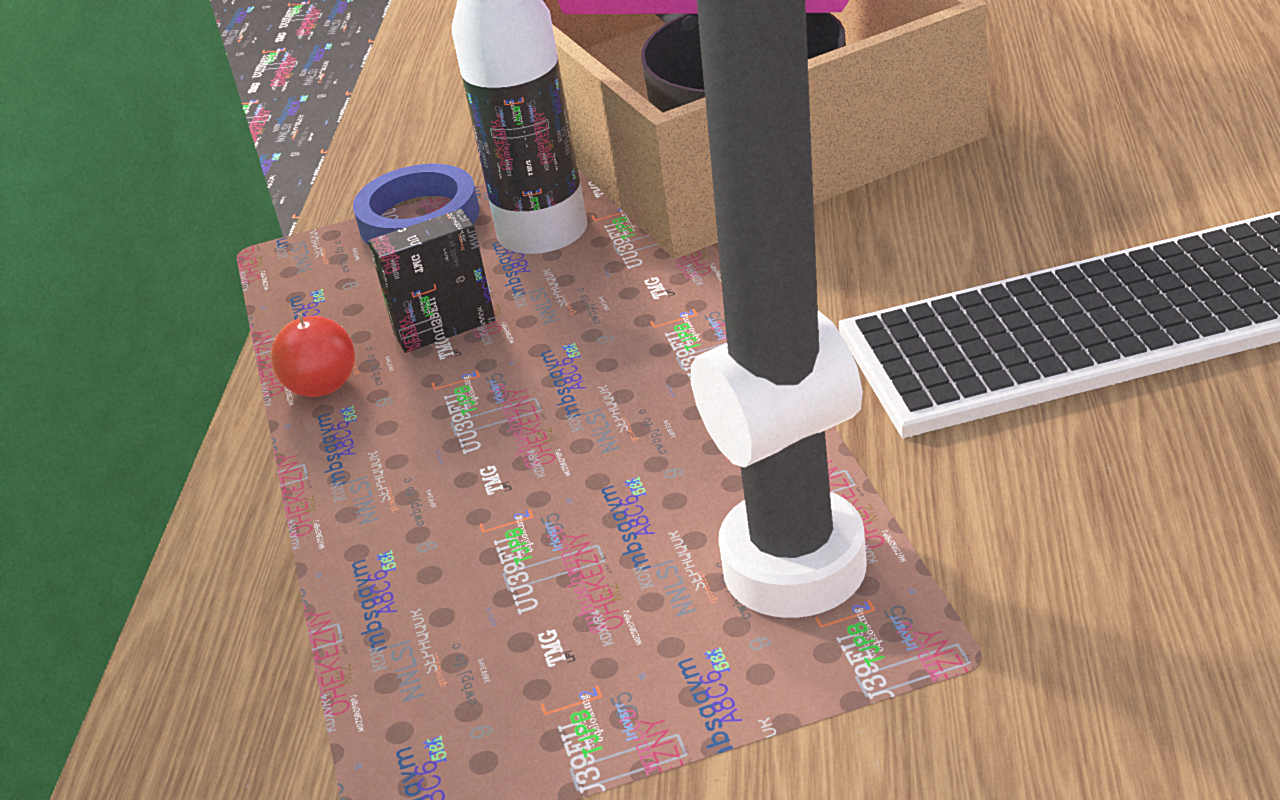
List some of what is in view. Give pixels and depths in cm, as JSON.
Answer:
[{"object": "keyboard", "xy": [1072, 326], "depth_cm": 114.8}]

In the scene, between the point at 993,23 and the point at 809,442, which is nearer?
the point at 809,442

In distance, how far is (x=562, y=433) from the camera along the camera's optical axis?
1157 millimetres

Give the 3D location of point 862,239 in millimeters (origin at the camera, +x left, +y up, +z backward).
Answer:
(-174, 126, -1301)

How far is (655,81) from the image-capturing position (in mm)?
1353

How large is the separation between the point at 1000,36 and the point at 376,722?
0.92 metres

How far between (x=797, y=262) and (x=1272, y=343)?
44.9cm

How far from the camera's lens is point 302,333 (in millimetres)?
1200

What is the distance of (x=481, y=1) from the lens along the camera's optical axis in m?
1.23

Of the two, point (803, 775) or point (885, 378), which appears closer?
point (803, 775)

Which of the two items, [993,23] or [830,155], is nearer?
[830,155]

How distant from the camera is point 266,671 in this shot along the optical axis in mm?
1012

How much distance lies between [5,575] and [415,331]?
55.8 centimetres

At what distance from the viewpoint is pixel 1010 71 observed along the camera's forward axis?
4.868ft

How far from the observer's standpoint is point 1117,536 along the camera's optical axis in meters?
1.00

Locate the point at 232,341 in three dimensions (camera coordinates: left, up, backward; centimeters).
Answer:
(52.6, 7.6, -214.6)

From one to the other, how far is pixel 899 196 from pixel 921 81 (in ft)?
0.31

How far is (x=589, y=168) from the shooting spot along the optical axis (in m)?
1.42
